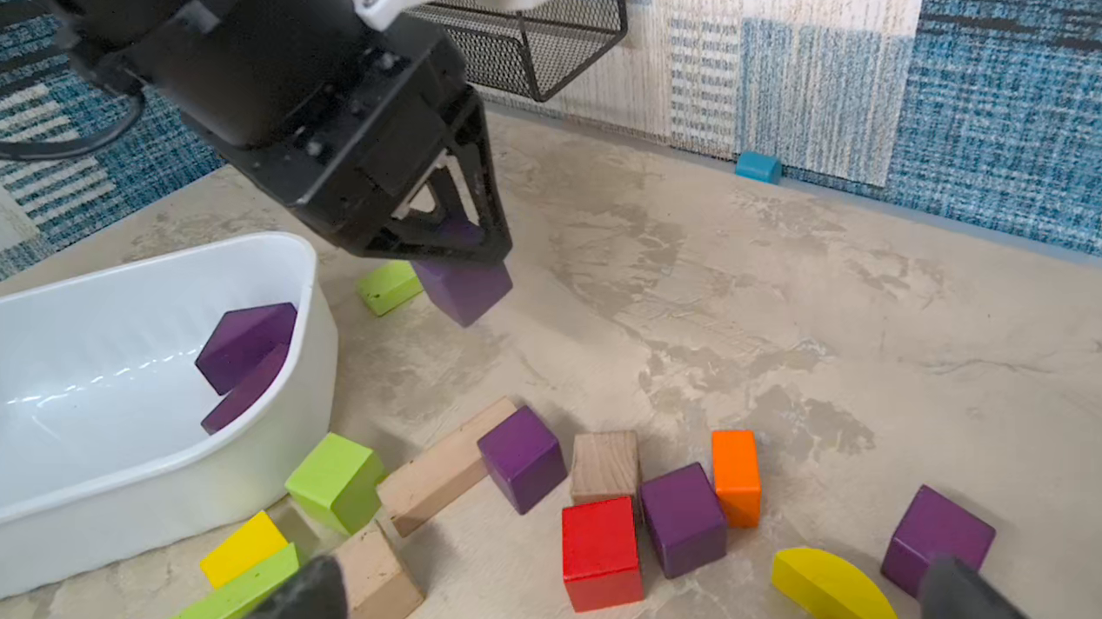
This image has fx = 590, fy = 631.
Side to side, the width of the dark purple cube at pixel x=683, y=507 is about 32 mm.
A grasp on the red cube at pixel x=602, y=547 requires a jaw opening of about 31 mm.
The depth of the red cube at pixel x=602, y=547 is 241 mm.
